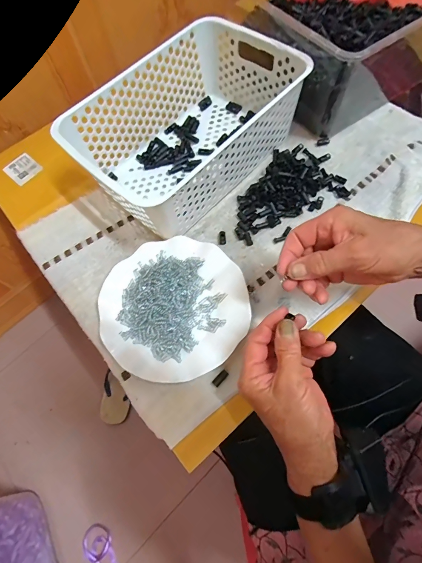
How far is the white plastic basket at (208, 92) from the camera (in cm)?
45.4
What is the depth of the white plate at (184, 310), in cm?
39.3
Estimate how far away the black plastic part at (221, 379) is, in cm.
36.4
